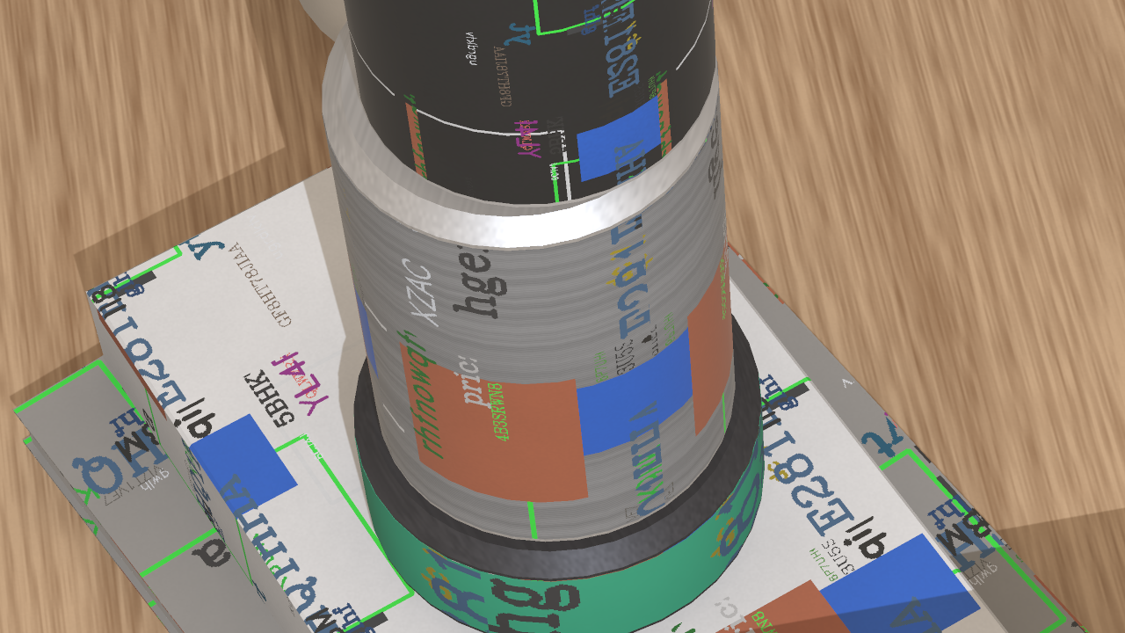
Input: Say which is more distant from the camera: the can seen at (540, 331) or point (79, 324).
Output: Point (79, 324)
Input: Give me the depth of point (341, 476). Round it.
Output: 89 centimeters
Input: Let me know the depth of point (185, 12). Round it.
Output: 102 centimeters
Input: So which is further, point (10, 107) or point (577, 363)?
Output: Point (10, 107)
